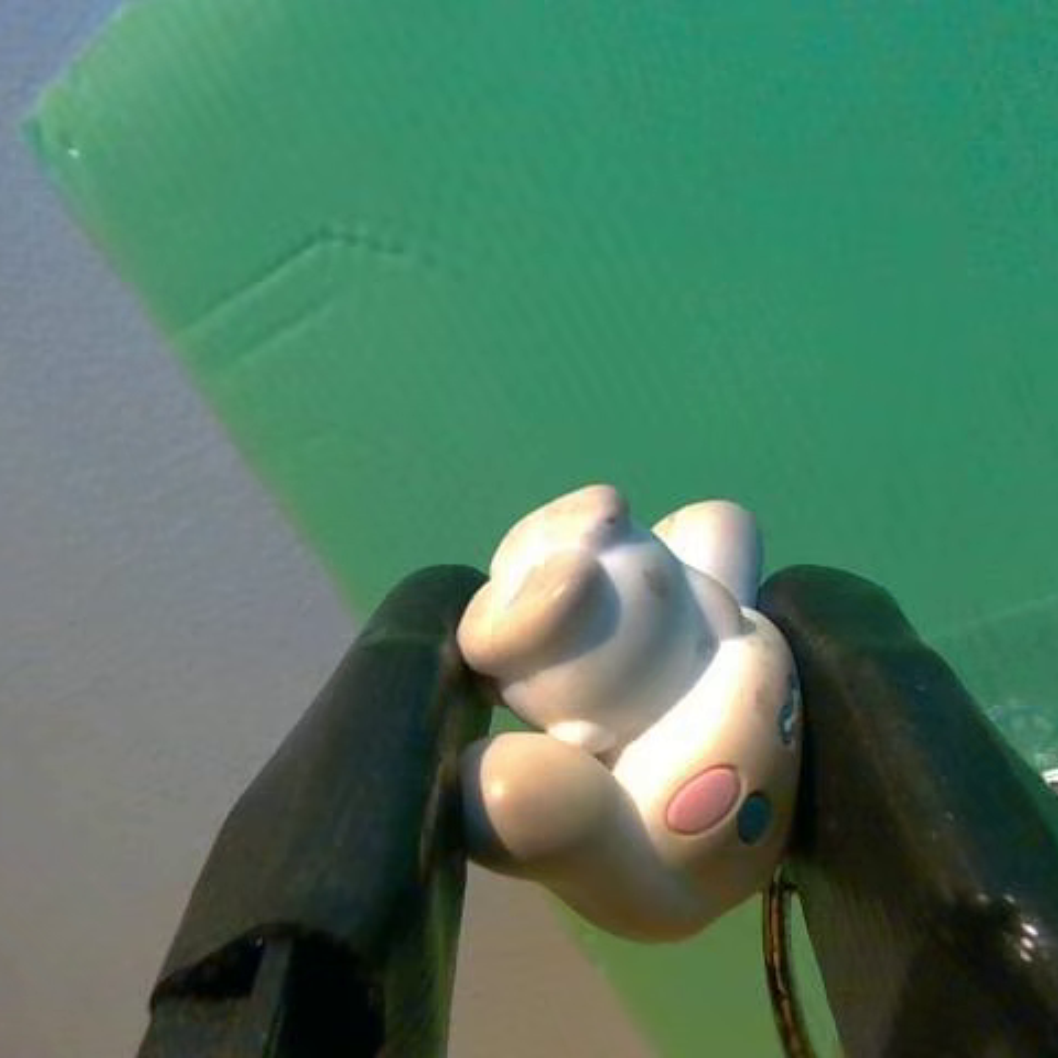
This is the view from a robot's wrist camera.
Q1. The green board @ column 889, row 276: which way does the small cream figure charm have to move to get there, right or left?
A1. Right.

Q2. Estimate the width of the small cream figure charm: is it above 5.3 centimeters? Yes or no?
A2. No.

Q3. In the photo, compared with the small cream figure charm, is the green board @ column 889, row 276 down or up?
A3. Up.

